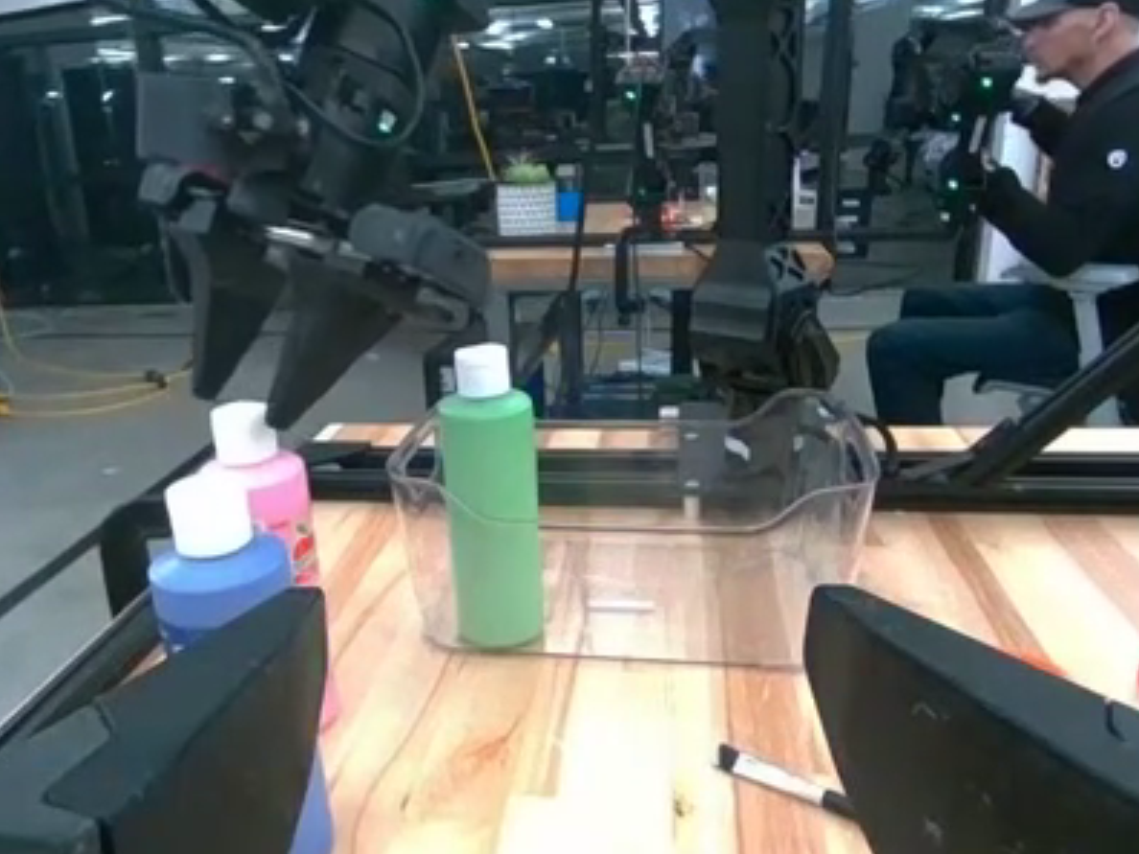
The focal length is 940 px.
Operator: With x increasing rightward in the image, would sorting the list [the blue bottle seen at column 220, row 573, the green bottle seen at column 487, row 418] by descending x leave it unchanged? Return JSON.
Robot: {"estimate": "no"}
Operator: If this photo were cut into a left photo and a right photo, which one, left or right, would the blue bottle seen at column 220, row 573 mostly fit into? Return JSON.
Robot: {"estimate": "left"}
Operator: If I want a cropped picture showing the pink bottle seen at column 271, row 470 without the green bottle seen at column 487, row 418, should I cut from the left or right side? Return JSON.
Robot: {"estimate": "right"}
